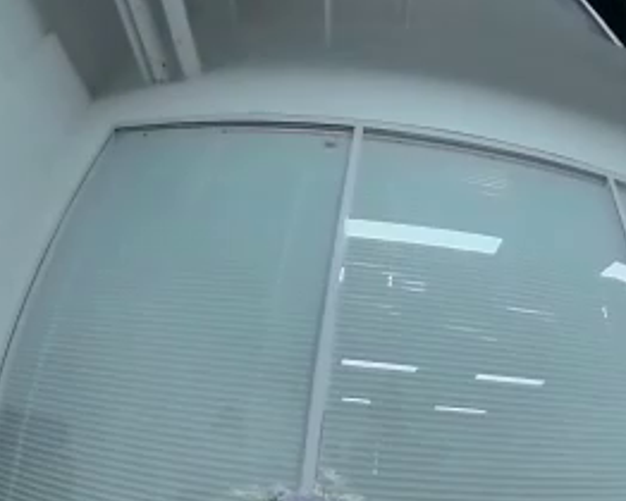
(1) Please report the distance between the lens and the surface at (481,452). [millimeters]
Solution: 709 mm, roughly.
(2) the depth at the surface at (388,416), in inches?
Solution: I'd say 30.9 in.
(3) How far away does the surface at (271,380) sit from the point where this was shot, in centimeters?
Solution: 86.6 cm.
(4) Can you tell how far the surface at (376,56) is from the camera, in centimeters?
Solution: Depth: 165.2 cm.
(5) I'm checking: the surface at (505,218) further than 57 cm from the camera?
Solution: Yes
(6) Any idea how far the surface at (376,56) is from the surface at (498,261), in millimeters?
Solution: It's about 1147 mm.
